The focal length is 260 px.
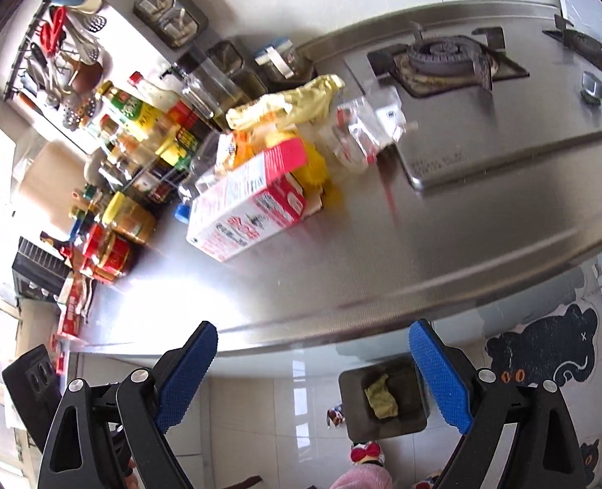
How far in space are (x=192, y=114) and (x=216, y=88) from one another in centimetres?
9.2

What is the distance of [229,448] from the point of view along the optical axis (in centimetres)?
97.5

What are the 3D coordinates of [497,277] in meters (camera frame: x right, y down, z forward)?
(0.137, 0.022, 0.139)

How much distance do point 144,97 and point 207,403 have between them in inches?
56.28

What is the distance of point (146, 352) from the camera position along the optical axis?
30.4 cm

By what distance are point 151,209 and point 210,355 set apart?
0.515 m

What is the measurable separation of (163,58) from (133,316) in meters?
0.503

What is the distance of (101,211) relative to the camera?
432mm

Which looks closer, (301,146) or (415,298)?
(415,298)

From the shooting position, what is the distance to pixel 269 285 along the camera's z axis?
0.242 metres

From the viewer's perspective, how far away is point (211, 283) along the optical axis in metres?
0.289

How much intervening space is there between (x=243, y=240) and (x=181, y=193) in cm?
16.1

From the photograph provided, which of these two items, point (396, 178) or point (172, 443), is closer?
point (396, 178)

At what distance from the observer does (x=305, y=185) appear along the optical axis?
26.0cm

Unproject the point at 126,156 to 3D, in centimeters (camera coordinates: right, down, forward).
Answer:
(-34.3, -17.5, 39.6)

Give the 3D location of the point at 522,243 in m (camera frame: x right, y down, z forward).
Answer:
(0.164, -0.003, 0.137)

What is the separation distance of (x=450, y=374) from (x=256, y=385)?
4.029 feet

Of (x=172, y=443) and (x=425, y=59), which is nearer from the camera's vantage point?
(x=425, y=59)

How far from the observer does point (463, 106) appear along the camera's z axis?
210mm

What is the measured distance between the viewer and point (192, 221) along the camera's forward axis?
0.263 meters

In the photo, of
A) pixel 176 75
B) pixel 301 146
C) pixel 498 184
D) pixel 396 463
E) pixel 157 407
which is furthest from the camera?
pixel 396 463

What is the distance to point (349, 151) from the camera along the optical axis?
241 millimetres

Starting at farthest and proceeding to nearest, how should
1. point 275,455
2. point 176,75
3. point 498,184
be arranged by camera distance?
point 275,455
point 176,75
point 498,184
